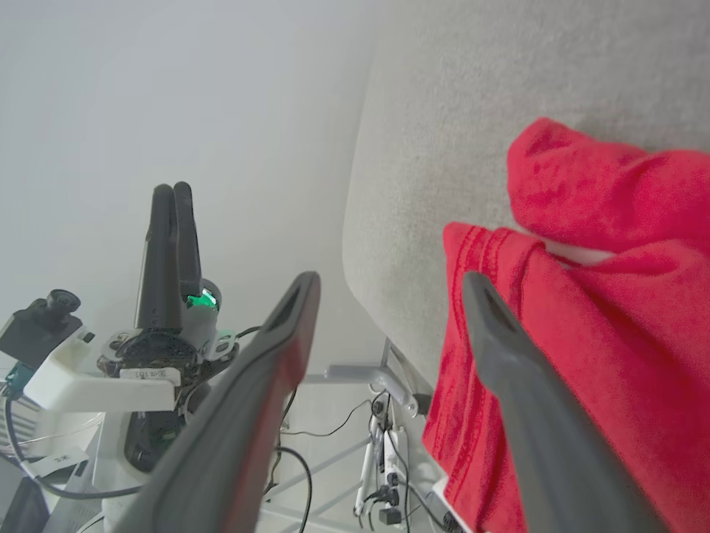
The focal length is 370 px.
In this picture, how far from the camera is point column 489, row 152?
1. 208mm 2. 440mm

1

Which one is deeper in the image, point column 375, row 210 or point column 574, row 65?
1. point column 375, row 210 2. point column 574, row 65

1

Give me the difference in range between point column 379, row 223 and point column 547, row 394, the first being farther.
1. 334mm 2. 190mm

1

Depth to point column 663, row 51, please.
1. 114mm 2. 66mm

1

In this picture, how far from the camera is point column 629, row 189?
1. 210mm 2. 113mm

2

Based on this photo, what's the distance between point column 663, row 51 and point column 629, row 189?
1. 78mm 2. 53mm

2

